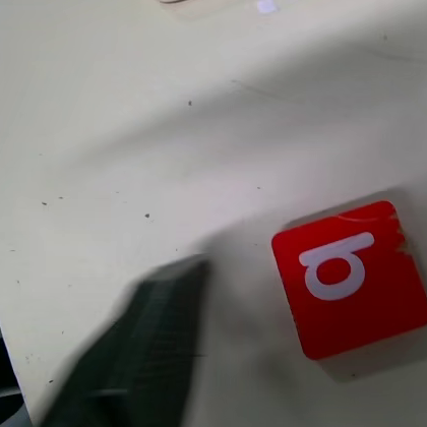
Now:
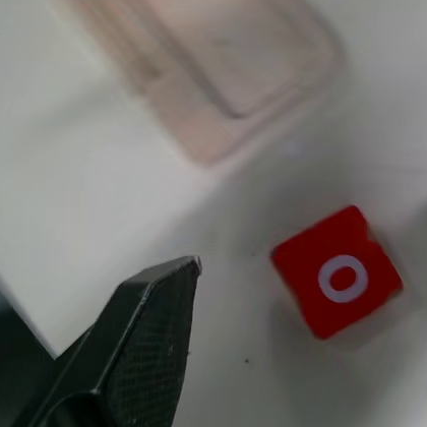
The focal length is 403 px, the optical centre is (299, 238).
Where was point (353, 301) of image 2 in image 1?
moved
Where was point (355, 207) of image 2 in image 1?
moved
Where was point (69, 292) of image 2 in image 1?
out of view
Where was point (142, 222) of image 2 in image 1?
[59, 63]
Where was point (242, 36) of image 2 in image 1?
out of view
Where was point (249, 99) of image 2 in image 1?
out of view
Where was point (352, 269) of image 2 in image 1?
moved
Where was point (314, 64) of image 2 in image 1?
out of view
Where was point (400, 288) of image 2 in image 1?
moved
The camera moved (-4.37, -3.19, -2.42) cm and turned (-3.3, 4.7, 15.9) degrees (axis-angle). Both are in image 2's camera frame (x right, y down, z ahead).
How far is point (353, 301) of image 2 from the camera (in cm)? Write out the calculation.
Match in image 1: it moved, so can't triangulate
Estimated depth ≈ 12.1 cm
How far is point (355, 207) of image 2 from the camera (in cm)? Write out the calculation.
Match in image 1: it moved, so can't triangulate
Estimated depth ≈ 13.0 cm
